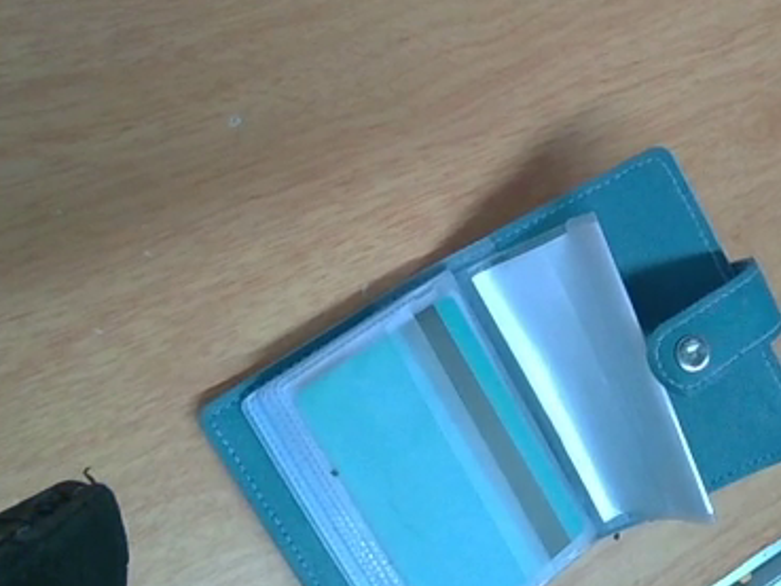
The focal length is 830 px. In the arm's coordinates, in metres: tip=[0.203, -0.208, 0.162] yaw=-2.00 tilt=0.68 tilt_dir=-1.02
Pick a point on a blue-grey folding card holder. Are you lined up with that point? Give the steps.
Blue-grey folding card holder: at (559, 388)
Going straight down, the gripper lands at: (298, 408)
Gap right in the picture ≈ 0.078 m
Gap up in the picture ≈ 0.004 m
Picture right, in the arm's axes = (cos(yaw), sin(yaw)) = (cos(-2.00), sin(-2.00)) = (-0.416, -0.909)
Picture up, in the arm's axes = (-sin(yaw), cos(yaw)) = (0.909, -0.416)
Move = gap right × picture right + gap up × picture up = 0.078 × (-0.416, -0.909) + 0.004 × (0.909, -0.416) = (-0.029, -0.073) m
Target = tip + move = (0.203, -0.208) + (-0.029, -0.073) = (0.174, -0.281) m
Length of the move = √((-0.029)² + (-0.073)²) = 0.079 m
Lined up (within 0.02 m)? 0.079 ≥ 0.02, so no
